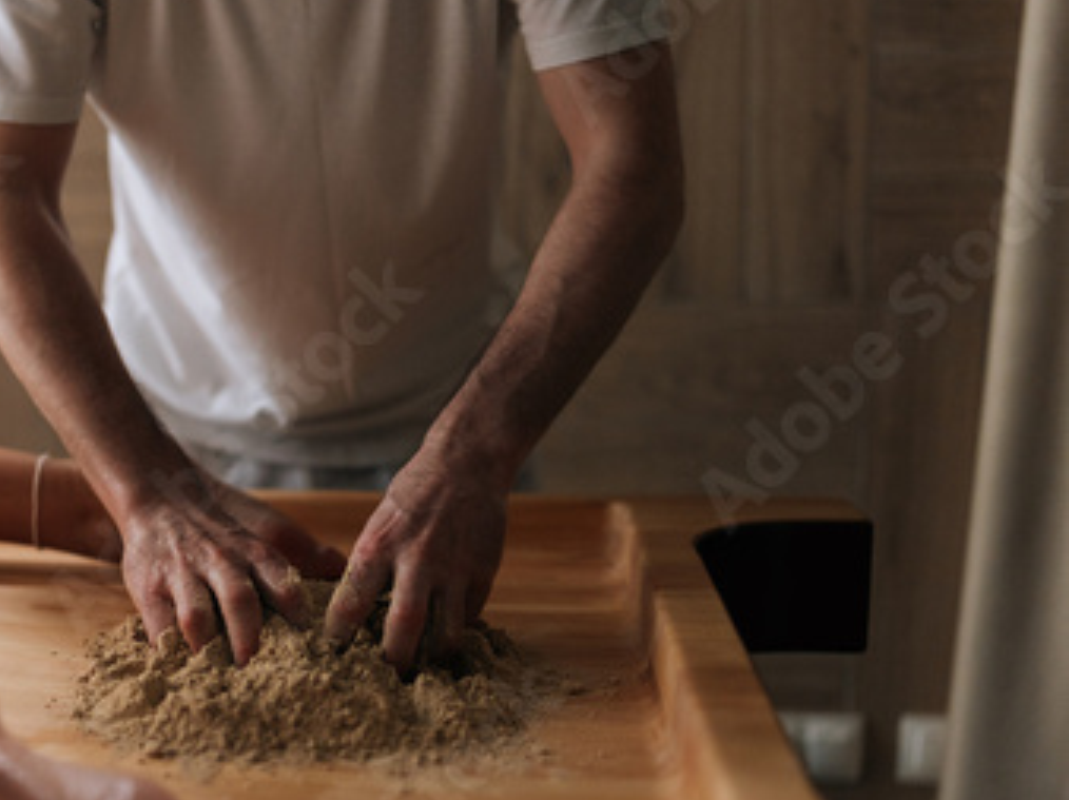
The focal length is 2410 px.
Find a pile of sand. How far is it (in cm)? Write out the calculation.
Location: (305, 697)
Edges: (77, 697), (545, 697)
Apparent span = 545 - 77 = 468 px
Real span: about 32.0 cm
Depth = focal length * real span / apparent span = 2410 * 32.0 / 468 = 164.8 cm
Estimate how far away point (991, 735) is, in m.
2.07
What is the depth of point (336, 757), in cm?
160.1
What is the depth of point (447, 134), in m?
2.20
